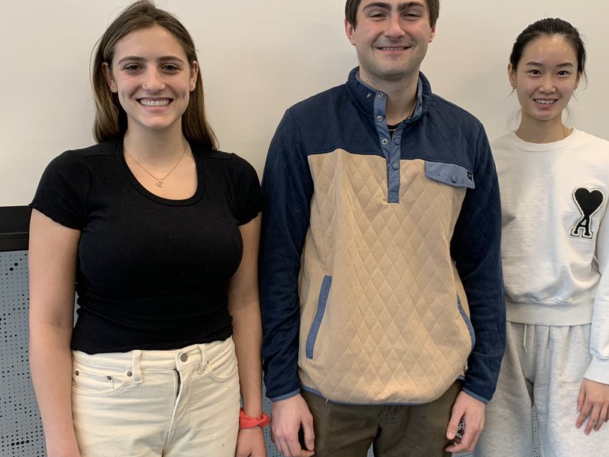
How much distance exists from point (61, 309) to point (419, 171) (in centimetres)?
77

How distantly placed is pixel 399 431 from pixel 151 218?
2.39ft

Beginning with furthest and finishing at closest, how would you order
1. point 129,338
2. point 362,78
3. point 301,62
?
point 301,62 > point 362,78 > point 129,338

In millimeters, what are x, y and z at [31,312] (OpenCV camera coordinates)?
(-506, 156, 1196)

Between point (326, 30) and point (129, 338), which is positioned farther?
point (326, 30)

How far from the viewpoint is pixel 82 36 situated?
147 centimetres

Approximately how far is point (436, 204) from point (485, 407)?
60 cm

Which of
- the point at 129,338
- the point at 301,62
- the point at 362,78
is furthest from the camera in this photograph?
the point at 301,62

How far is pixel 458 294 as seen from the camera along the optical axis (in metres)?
1.45

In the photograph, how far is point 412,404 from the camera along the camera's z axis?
139cm

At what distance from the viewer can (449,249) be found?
1467 mm

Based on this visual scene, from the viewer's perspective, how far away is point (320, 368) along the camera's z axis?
1335mm

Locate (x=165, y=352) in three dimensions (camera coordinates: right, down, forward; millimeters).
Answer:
(-263, 237, 1212)

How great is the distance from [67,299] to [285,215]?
1.52 ft

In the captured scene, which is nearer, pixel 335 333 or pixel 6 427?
pixel 335 333

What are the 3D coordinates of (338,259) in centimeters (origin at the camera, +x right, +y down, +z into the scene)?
(7, 7, 134)

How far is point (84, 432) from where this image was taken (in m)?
1.19

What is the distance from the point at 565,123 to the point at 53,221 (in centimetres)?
163

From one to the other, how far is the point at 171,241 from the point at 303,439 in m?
0.56

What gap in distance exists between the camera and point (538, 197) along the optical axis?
1600 millimetres

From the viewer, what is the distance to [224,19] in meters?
1.59

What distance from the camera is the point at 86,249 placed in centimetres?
117

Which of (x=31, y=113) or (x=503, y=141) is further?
(x=503, y=141)
